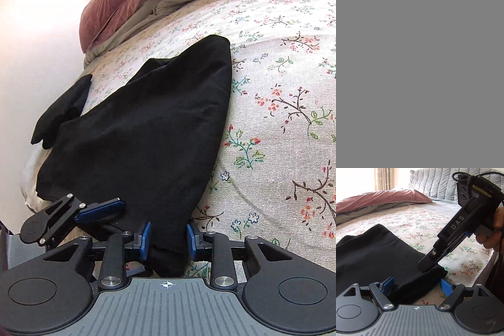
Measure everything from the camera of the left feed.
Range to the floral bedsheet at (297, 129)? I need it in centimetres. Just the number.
13.2

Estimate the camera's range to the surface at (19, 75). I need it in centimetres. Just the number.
111.1

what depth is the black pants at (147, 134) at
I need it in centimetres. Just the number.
23.8

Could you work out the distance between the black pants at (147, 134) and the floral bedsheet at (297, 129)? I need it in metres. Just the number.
0.170

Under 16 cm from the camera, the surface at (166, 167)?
no

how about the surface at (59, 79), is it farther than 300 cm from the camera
no

